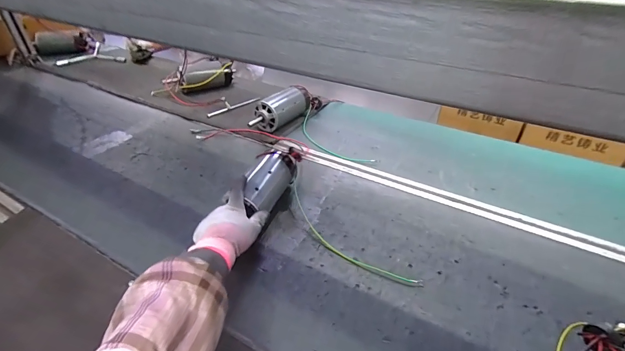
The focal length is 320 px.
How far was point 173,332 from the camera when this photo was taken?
276 millimetres

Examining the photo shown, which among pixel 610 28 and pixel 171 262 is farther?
pixel 171 262

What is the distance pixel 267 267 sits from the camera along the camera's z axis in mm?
500

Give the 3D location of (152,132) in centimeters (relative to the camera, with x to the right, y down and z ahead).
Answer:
(-41.7, -11.3, 84.1)

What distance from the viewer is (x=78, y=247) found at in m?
0.52

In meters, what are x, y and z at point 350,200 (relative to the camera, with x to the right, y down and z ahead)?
(0.074, 0.048, 0.632)

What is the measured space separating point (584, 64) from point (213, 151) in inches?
29.35

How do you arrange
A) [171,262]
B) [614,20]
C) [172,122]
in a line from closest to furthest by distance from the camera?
1. [614,20]
2. [171,262]
3. [172,122]

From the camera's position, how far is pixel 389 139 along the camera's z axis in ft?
2.67

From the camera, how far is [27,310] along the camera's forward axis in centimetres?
44.2

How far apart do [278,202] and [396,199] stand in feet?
0.75

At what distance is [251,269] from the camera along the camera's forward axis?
1.629 feet

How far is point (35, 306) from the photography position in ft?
1.46

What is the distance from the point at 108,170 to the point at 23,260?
265mm

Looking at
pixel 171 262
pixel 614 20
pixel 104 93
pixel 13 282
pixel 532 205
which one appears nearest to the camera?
pixel 614 20

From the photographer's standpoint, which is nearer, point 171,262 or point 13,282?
point 171,262

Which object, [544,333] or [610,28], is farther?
[544,333]

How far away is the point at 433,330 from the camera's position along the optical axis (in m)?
0.42

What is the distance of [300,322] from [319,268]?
0.09 meters

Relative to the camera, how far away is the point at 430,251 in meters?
0.53

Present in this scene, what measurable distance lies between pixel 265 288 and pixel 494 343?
1.023 ft

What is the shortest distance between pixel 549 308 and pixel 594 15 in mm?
496

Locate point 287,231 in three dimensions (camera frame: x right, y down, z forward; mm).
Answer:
(-43, 99, 567)
